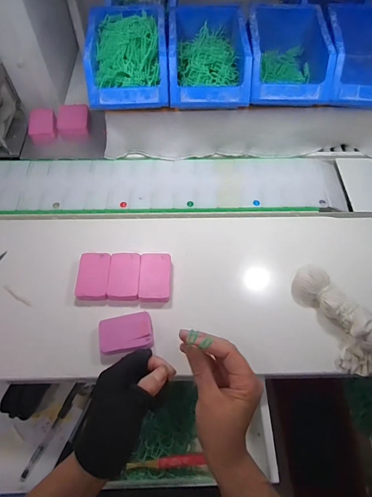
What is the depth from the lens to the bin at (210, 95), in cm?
51.9
